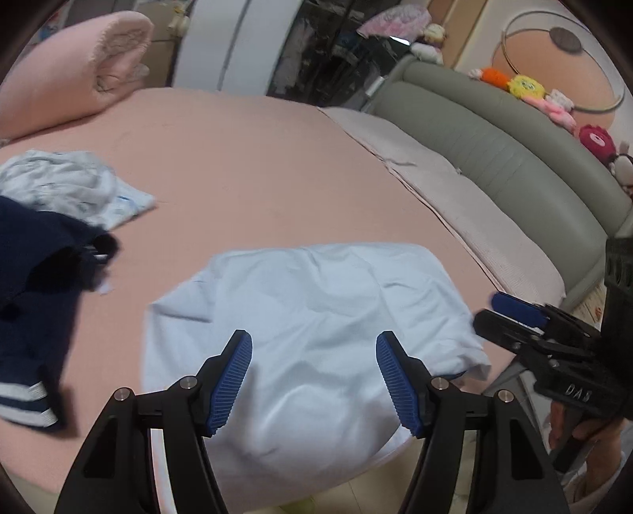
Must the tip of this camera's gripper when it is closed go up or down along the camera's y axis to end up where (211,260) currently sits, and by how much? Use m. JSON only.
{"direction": "up", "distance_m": 0.046}

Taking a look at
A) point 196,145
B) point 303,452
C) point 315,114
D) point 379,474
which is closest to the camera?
point 303,452

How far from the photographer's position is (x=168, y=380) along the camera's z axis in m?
0.132

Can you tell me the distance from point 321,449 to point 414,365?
8.9cm

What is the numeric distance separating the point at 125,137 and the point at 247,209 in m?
0.399

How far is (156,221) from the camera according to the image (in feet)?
0.830

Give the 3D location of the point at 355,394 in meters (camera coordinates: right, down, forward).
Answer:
(0.028, 0.082, 0.145)

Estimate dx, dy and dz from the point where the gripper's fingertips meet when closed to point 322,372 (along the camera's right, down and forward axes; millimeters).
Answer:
(6, 30, 14)

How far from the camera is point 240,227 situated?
296 mm

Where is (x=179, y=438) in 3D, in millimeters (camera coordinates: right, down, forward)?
(-36, 45, 46)

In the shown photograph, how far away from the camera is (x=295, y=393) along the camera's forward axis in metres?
0.135

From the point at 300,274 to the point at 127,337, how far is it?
0.165 metres

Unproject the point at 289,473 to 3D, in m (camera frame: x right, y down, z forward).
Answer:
(-0.015, 0.125, 0.111)

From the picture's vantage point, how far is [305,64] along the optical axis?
4.758 feet

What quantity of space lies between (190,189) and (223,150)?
173 millimetres

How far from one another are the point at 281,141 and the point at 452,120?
87.3cm

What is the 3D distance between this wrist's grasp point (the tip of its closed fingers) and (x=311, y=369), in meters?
0.029

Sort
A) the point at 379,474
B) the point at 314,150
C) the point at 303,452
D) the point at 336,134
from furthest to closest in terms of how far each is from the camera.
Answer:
the point at 336,134, the point at 314,150, the point at 379,474, the point at 303,452

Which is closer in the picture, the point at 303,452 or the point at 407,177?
the point at 303,452

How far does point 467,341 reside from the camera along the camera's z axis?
0.206 m

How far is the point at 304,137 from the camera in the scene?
642mm

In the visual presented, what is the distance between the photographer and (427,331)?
0.705ft

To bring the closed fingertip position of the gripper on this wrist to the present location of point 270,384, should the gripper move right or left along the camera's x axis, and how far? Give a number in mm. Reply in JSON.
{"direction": "left", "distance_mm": 26}

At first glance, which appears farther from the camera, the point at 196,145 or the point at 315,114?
the point at 315,114

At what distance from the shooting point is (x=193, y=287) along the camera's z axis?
20.1cm

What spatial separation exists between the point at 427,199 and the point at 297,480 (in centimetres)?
67.7

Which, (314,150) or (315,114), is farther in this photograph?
(315,114)
